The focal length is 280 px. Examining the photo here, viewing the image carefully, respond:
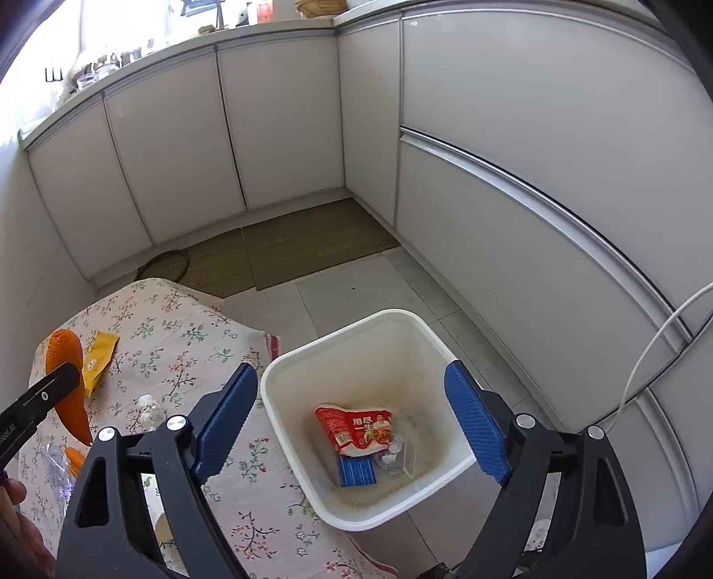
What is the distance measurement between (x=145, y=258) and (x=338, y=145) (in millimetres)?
888

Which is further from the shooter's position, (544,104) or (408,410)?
(408,410)

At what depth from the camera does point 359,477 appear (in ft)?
1.287

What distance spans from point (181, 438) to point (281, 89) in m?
0.971

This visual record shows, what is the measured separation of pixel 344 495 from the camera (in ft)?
1.267

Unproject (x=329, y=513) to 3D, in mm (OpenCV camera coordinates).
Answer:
(-21, 210, 200)

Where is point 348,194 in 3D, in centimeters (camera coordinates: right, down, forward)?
(-1.2, -42.2, 111.5)

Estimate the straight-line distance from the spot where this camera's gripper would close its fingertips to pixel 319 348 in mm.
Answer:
214

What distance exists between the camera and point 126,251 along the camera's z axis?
0.798 metres

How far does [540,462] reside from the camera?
0.164 feet

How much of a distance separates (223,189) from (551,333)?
1.028 meters

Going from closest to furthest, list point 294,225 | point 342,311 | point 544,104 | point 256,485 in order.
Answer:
point 256,485 → point 544,104 → point 342,311 → point 294,225

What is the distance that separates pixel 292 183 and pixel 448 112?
2.236 ft

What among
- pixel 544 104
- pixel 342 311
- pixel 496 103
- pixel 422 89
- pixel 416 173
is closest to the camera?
pixel 544 104

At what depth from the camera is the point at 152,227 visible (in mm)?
802

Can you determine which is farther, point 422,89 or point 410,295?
point 410,295

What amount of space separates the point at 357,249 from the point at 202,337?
0.626 metres

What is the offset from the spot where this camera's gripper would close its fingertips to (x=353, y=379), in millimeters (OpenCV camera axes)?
(2, 92, 273)

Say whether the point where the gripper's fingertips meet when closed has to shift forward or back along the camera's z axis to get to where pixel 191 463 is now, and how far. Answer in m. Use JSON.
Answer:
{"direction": "back", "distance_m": 0.075}

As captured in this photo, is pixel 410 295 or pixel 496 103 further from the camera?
pixel 410 295

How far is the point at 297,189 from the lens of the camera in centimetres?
98.8

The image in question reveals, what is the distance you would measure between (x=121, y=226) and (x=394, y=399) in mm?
1056

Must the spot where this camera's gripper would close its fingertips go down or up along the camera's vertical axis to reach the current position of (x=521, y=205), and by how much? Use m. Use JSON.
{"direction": "up", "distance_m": 0.179}

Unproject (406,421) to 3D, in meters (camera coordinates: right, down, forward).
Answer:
(0.099, 0.227, 0.449)

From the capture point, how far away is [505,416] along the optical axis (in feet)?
0.238

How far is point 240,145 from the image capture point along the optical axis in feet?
2.545

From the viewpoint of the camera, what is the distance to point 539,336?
0.409 m
